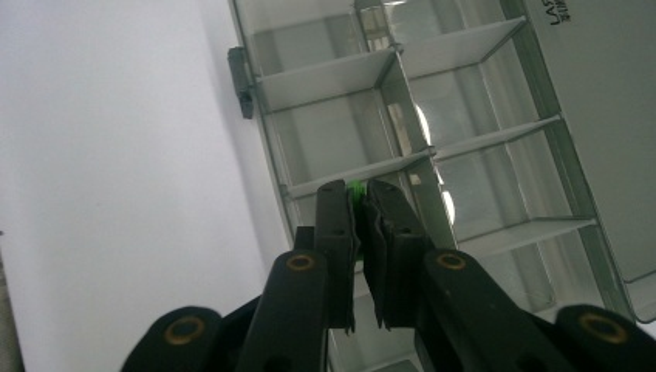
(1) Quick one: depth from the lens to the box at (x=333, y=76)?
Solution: 0.158 metres
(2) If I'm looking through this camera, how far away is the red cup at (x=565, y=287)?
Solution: No red cup in view, so I can't say.
